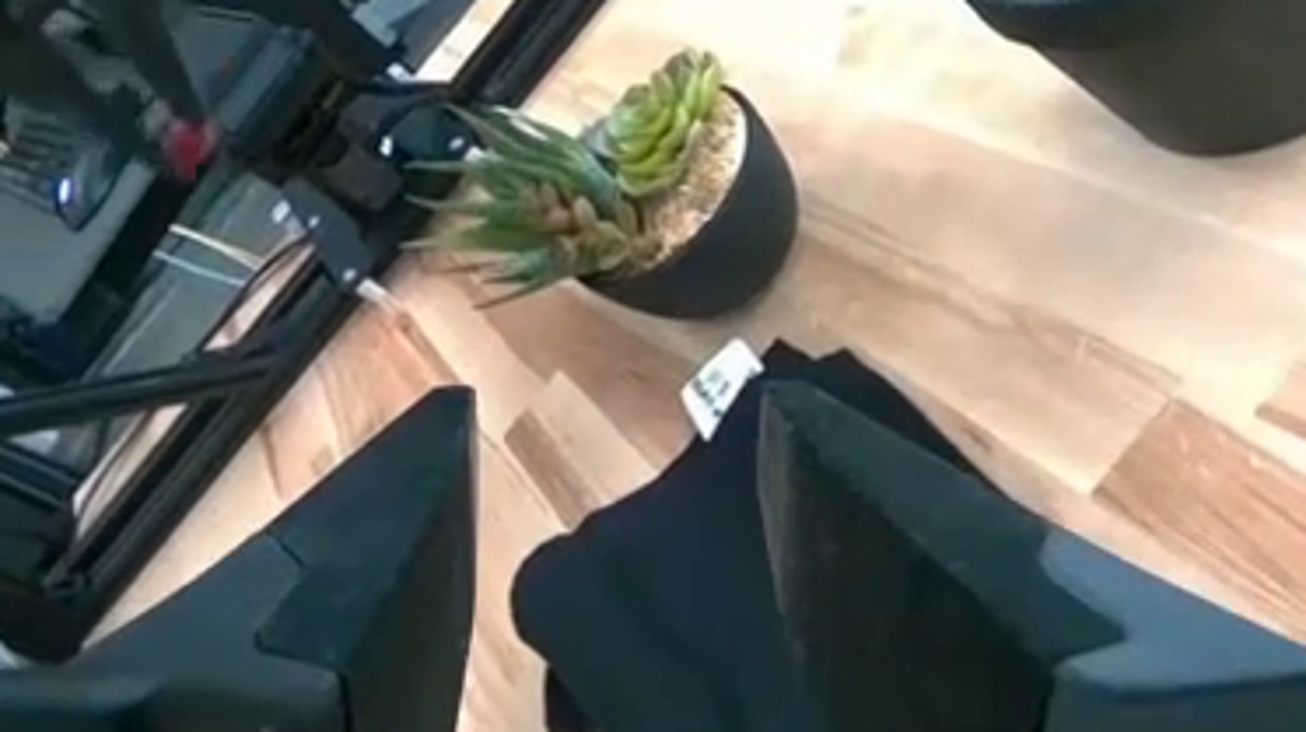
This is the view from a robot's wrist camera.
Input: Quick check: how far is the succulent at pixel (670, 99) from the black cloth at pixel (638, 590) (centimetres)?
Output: Close to 18.9cm.
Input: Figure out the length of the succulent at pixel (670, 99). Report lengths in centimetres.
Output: It's about 6.5cm long.
